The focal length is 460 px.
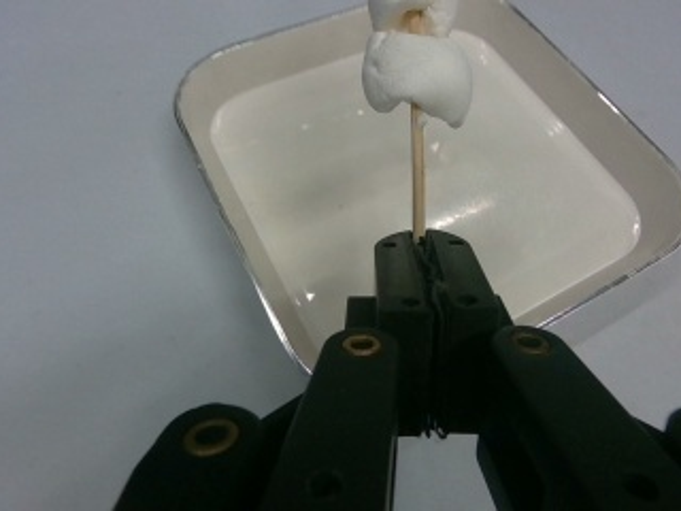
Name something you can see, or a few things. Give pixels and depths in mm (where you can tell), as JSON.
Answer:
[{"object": "thin wooden skewer", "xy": [416, 169]}, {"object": "white rectangular tray", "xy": [305, 211], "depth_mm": 171}]

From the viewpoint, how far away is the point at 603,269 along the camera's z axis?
0.159 meters

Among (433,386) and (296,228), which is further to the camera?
(296,228)

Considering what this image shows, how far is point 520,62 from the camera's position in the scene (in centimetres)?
19.8

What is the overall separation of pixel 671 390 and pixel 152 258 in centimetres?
17.9

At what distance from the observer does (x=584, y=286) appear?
156 mm

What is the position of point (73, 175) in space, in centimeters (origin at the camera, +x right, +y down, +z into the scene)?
(-10.1, -3.0, 18.3)

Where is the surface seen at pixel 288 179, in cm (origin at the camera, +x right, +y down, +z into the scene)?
(-1.9, -2.9, 17.8)

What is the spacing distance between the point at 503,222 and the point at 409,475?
0.307 feet

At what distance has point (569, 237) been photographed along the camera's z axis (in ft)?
0.541

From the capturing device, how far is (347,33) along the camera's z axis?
201 millimetres

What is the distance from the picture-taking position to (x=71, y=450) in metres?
0.138

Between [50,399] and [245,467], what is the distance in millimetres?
120

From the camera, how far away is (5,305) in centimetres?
15.9

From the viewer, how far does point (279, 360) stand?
148 mm

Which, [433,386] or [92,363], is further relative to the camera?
[92,363]

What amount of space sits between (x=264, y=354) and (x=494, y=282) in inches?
3.19

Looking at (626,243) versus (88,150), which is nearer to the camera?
(626,243)
